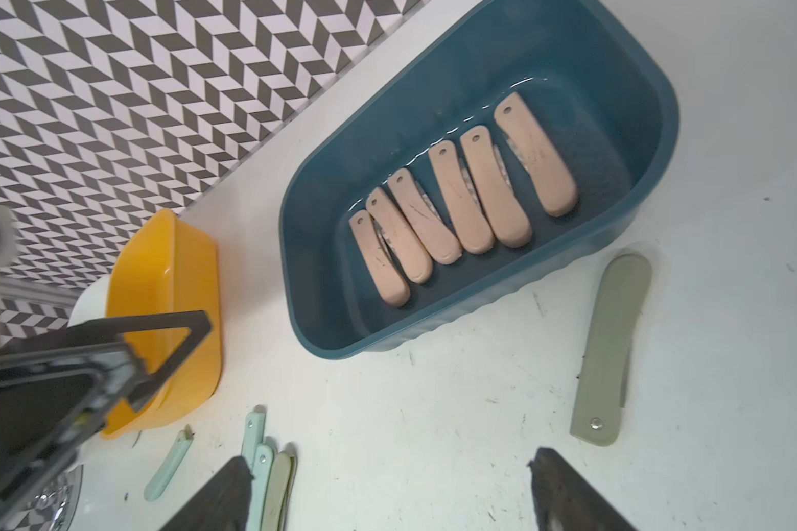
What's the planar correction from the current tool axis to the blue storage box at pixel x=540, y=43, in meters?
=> Right by 0.12 meters, then up by 0.11 meters
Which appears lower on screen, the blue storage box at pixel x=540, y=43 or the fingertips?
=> The fingertips
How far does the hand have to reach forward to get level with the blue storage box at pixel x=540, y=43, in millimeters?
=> 216 millimeters
